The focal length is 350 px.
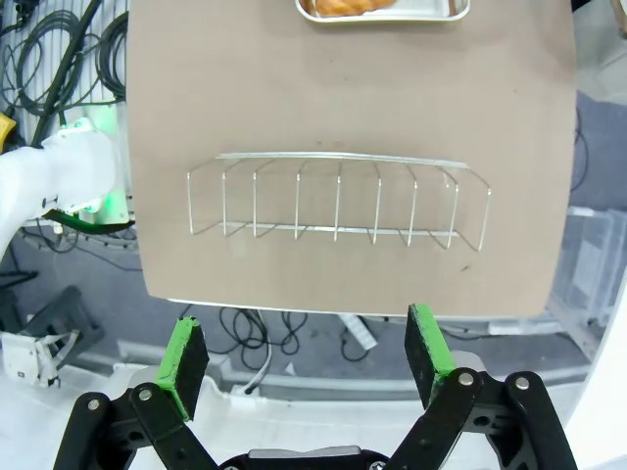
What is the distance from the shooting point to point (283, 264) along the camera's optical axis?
1.514 ft

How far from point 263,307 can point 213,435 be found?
46.05 inches

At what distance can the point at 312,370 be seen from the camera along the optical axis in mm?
1608

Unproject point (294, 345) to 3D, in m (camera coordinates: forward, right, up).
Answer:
(1.571, -0.086, -0.464)

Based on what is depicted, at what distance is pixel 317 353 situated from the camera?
1572mm

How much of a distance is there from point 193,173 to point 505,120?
1.300 feet

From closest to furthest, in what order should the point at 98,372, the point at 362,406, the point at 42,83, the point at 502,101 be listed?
the point at 502,101 → the point at 42,83 → the point at 362,406 → the point at 98,372

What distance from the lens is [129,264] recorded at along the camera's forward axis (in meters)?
1.52

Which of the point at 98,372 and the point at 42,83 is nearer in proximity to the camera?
the point at 42,83

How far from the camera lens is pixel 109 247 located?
4.931 feet

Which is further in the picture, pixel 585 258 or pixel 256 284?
pixel 585 258

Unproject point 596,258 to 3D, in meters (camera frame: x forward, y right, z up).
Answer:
(1.159, 1.185, -0.068)

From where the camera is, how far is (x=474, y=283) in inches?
17.38

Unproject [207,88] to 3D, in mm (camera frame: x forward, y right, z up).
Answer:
(400, -131, 190)

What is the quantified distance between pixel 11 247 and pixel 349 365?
6.828ft

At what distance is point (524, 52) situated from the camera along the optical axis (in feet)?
1.11

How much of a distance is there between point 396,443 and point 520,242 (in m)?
1.20

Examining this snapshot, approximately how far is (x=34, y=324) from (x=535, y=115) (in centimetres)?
203.4

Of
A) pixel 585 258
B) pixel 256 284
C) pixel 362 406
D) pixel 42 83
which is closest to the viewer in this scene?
pixel 256 284

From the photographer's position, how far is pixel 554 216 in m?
0.40

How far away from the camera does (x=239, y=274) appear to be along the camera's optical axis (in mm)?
474

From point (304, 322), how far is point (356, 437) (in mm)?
550
